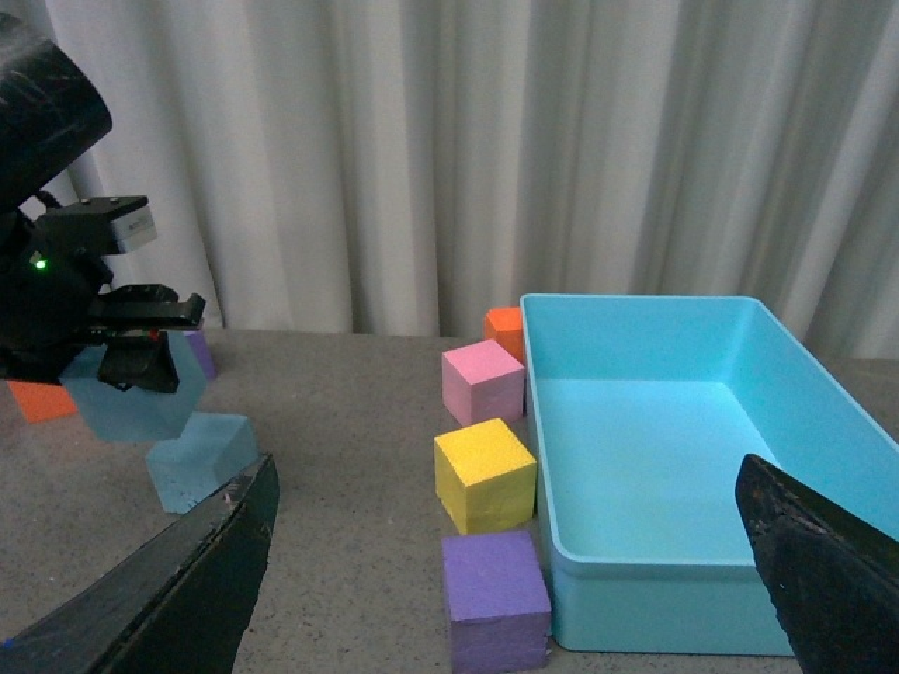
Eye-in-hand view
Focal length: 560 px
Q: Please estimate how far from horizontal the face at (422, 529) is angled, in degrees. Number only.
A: 0
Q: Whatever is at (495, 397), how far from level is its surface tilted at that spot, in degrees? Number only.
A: 88
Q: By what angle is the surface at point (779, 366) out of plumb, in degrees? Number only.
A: 4
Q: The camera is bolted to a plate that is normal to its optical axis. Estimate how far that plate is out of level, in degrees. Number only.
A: 61
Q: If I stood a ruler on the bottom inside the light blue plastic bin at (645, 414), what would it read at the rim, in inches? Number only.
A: 4
